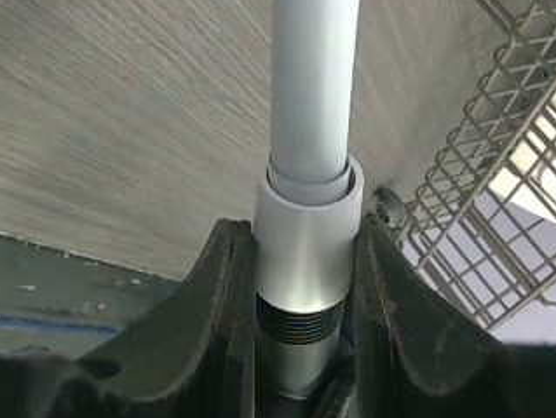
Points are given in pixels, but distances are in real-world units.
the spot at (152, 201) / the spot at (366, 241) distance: 29 cm
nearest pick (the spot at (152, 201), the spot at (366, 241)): the spot at (366, 241)
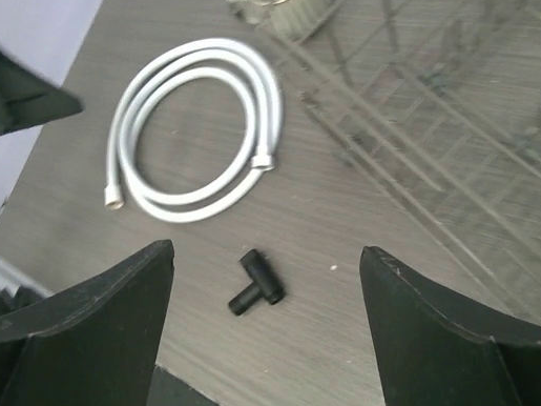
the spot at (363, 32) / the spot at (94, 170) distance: 44 cm
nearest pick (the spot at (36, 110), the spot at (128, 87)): the spot at (36, 110)
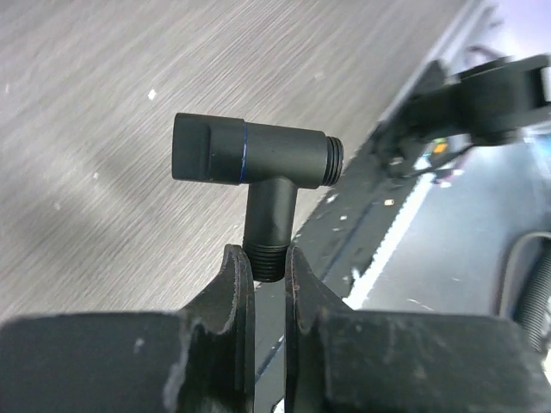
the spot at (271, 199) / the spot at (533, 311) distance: 69 cm
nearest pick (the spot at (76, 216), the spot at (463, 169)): the spot at (76, 216)
